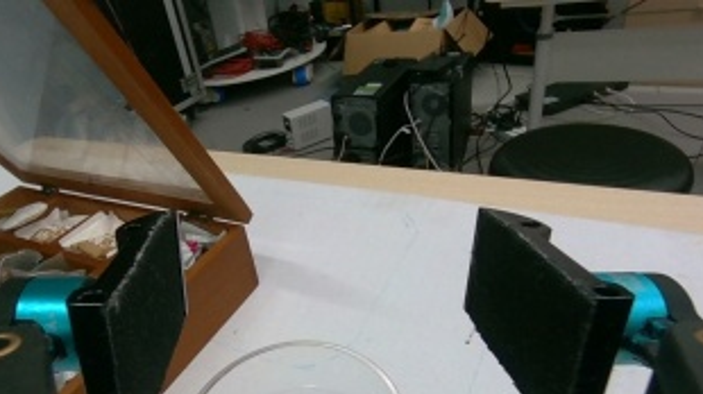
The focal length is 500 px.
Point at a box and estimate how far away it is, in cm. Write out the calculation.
Pixel: (393, 35)
Edges: (346, 47), (482, 24)
Size in the image = sqrt((482 - 346)^2 + (47 - 24)^2) = 138 px
Real size ≈ 65.4 cm
Distance = focal length * real size / size in the image = 500 * 65.4 / 138 = 237.0 cm
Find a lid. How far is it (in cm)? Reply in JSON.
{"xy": [21, 69], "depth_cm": 27.0}
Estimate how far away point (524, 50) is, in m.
2.415
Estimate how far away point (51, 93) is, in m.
0.281
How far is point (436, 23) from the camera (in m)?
2.277
